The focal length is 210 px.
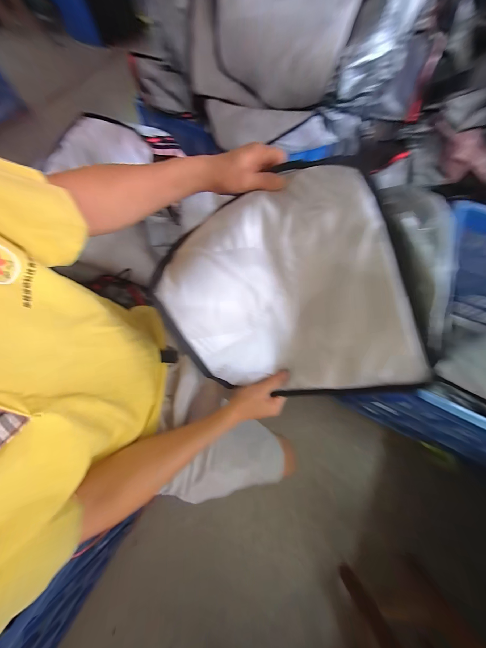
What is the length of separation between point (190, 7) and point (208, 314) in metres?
0.93

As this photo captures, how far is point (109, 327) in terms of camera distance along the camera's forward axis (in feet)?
0.98

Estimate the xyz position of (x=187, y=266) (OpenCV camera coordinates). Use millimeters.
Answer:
(-81, -83, 307)

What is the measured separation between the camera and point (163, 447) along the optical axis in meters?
0.37

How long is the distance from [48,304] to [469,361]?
1179mm

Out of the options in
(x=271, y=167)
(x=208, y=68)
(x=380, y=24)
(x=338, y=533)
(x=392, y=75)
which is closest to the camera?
(x=271, y=167)

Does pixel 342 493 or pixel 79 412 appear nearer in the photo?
pixel 79 412

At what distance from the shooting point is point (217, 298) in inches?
12.07

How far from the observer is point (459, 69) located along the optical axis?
2.989 ft

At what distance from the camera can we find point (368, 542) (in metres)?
0.78

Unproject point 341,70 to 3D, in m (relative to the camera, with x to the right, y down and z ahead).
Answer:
(0.253, -0.651, 0.544)

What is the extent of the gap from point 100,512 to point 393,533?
3.278ft

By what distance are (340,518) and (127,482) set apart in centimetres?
84.9

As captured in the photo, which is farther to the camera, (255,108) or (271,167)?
(255,108)

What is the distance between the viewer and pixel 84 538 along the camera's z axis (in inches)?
11.18

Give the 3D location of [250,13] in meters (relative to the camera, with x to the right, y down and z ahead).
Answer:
(0.018, -0.741, 0.506)

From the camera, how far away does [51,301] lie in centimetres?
22.7

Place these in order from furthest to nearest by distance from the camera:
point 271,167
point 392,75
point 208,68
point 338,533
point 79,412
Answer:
point 338,533, point 208,68, point 392,75, point 271,167, point 79,412

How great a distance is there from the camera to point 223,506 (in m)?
0.89

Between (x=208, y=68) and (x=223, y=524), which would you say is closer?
(x=208, y=68)

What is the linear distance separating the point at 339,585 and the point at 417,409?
2.304ft

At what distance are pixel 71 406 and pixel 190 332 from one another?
0.16 meters

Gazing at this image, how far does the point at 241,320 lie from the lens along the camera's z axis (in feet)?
1.08
